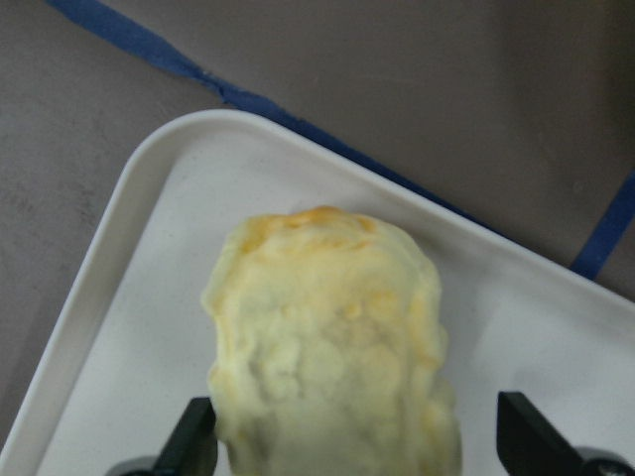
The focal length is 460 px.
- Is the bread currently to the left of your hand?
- Yes.
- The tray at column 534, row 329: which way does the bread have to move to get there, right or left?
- Right.
